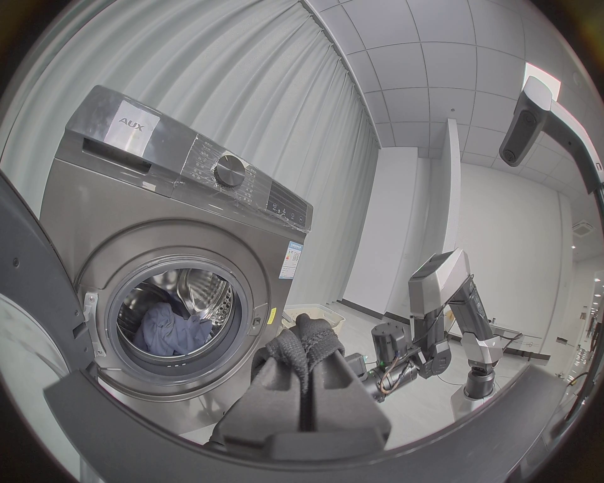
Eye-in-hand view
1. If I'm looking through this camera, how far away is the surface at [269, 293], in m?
~0.43 metres.
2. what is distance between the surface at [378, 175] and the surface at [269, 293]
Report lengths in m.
~2.95 metres.
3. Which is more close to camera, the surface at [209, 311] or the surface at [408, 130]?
The surface at [209, 311].
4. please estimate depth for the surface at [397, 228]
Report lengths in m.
~2.33 metres.
